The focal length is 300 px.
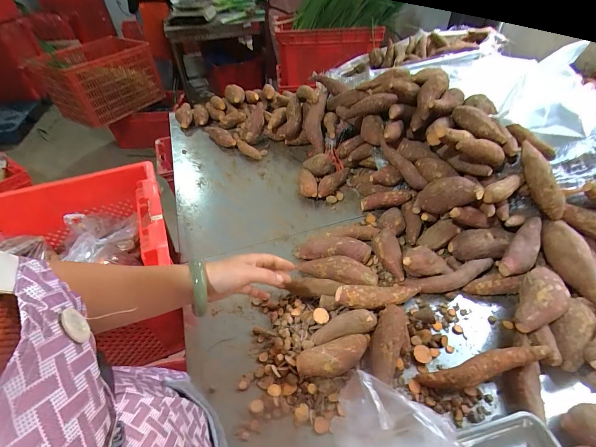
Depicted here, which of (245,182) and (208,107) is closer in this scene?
(245,182)

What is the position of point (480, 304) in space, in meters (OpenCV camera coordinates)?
(0.354, 0.156, 0.582)

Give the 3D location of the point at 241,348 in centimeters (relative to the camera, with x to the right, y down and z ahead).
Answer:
(-9.9, 21.9, 52.8)

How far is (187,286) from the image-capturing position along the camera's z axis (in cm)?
39.1

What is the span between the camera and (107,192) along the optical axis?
0.782m

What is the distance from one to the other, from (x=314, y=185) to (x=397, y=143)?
23.6 centimetres

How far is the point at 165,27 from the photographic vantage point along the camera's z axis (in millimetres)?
2189

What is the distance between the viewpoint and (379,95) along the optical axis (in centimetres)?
78.2

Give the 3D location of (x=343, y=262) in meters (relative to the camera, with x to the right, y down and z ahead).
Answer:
(0.089, 0.075, 0.587)

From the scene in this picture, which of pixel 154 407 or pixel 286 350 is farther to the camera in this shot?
pixel 286 350

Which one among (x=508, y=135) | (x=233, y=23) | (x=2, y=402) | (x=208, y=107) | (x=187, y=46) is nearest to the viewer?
(x=2, y=402)

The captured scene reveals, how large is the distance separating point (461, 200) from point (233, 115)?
30.65 inches

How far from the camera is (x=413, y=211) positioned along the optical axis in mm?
697

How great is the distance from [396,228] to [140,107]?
1.842m

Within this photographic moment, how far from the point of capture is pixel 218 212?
795 mm

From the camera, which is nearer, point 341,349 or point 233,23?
point 341,349

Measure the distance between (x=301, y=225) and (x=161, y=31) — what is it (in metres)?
2.362

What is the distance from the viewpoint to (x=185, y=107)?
107.4 cm

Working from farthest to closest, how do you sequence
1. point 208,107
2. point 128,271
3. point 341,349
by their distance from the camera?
point 208,107 → point 341,349 → point 128,271

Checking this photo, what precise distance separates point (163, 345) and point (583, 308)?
0.823 m

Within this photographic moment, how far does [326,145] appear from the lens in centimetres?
92.7

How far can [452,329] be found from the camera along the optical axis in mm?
543
